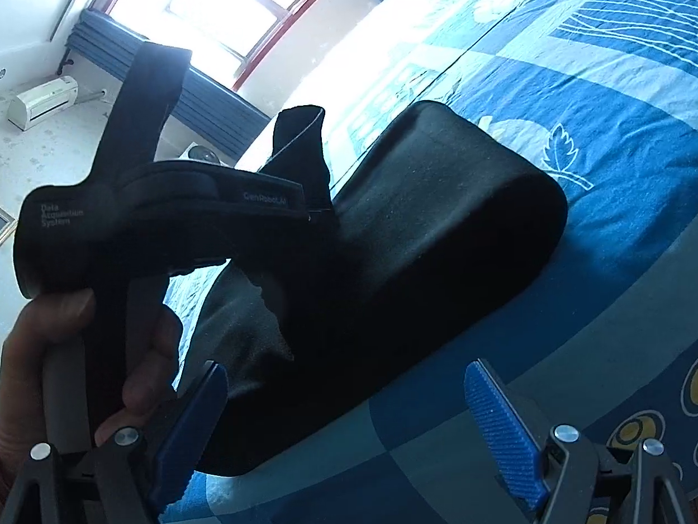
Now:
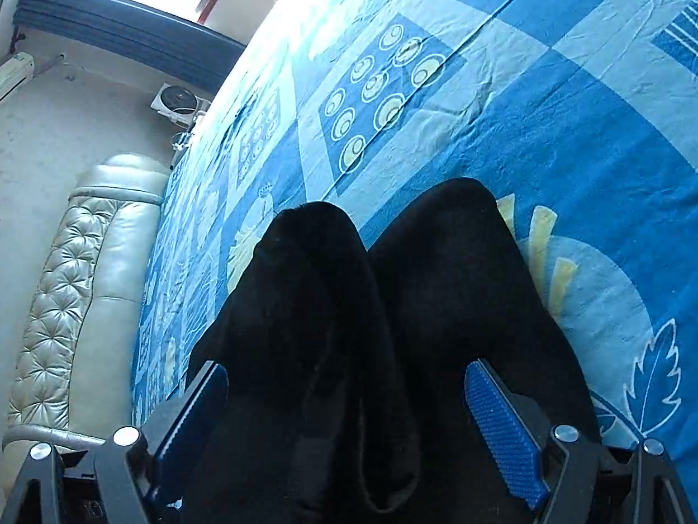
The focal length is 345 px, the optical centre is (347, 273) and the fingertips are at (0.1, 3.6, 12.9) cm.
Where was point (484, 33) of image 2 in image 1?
[460, 59]
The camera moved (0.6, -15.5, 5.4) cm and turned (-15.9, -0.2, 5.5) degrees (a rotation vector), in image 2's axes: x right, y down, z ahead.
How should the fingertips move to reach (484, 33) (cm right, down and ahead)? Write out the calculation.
Match in image 1: (460, 59)
Lens distortion: too large to triangulate
Depth ≈ 17.3 cm
Right of the camera ≈ 9.0 cm
Down from the camera ≈ -15.9 cm
From the fingertips = (right, down, depth) - fingertips = (9.0, -15.9, 17.3) - (0.1, 3.6, 12.9) = (8.9, -19.5, 4.4) cm
Is that point where the fingertips would close? no
